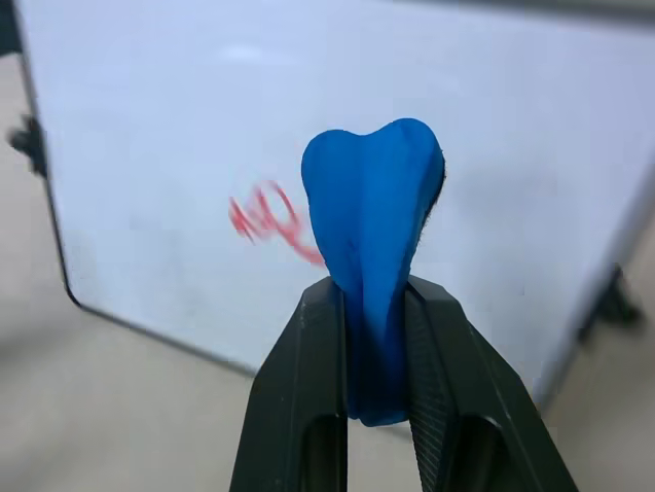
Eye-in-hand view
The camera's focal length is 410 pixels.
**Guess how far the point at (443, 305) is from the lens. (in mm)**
Approximately 76 mm.

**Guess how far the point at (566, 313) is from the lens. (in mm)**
Approximately 168 mm.

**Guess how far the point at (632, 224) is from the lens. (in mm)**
Approximately 151 mm.

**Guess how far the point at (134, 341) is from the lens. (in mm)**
Approximately 258 mm.

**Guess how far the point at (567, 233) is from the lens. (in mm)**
Approximately 155 mm.

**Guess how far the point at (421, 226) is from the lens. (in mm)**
Approximately 85 mm.

